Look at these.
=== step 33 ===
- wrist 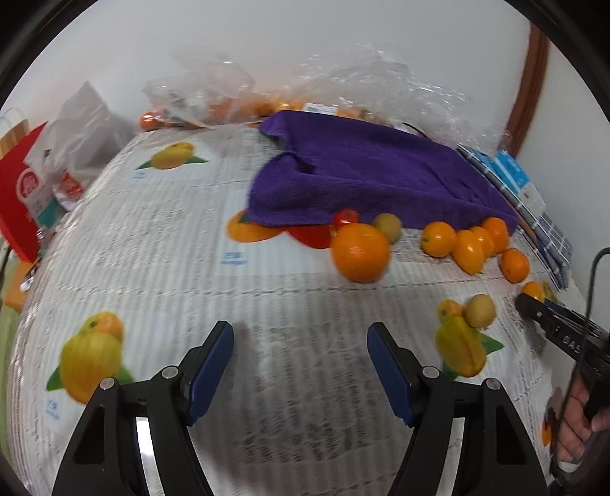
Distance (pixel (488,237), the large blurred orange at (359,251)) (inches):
6.4
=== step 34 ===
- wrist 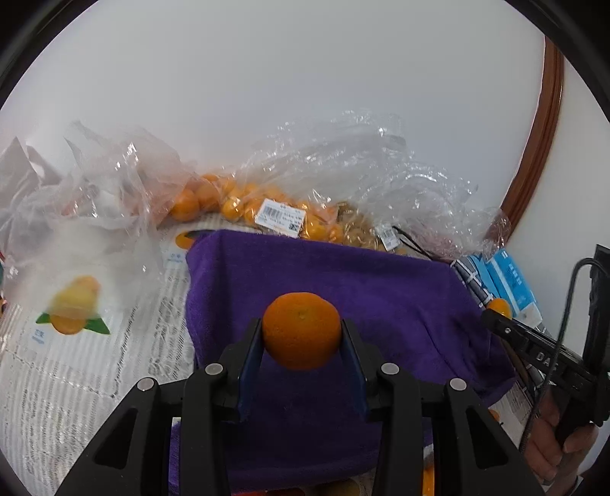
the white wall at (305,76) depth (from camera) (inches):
10.4
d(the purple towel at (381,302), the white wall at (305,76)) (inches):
13.0
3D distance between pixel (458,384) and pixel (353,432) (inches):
4.2
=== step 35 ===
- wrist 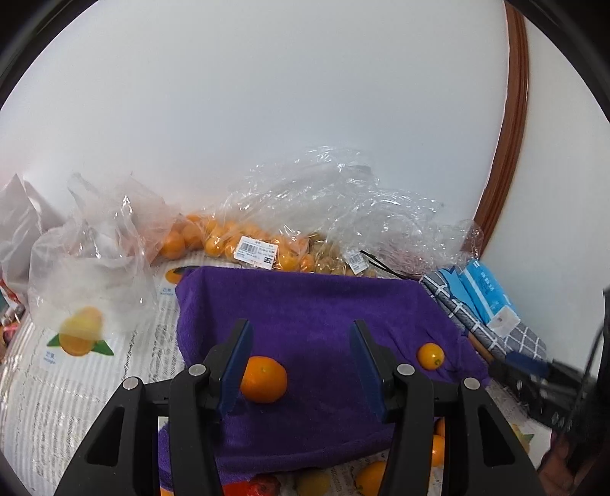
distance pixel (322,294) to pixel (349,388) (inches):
5.1
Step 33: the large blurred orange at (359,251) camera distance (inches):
5.5
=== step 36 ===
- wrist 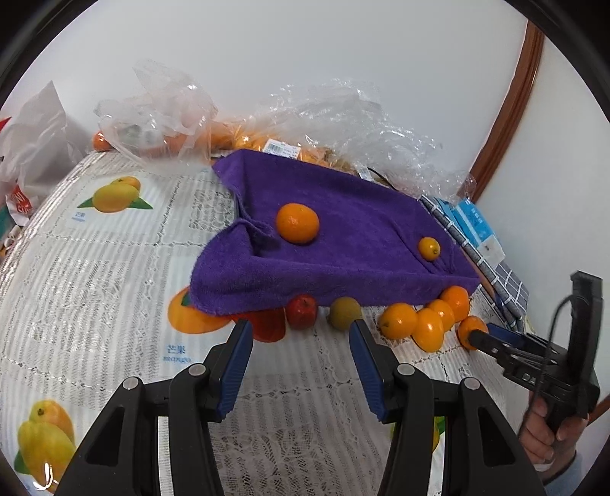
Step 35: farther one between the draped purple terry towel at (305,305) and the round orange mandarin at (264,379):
draped purple terry towel
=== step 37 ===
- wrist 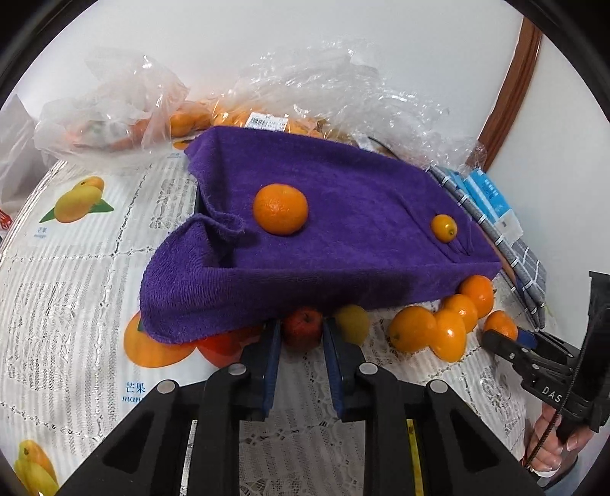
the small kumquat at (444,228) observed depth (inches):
9.1
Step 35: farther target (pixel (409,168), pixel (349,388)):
pixel (409,168)
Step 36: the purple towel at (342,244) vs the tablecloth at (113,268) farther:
purple towel
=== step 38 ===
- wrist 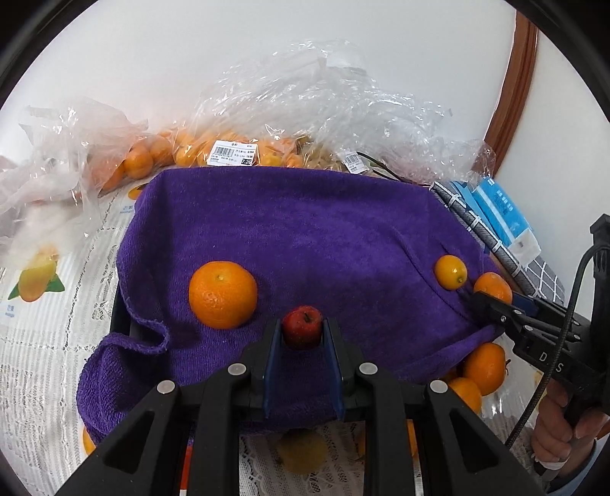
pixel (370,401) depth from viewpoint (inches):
2.5
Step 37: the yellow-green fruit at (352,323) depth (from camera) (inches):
4.9
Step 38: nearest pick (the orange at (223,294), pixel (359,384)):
pixel (359,384)
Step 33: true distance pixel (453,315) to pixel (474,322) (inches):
0.7
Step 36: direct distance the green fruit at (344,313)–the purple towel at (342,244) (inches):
4.0
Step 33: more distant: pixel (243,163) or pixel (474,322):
pixel (243,163)
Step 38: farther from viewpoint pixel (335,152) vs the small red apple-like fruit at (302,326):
pixel (335,152)
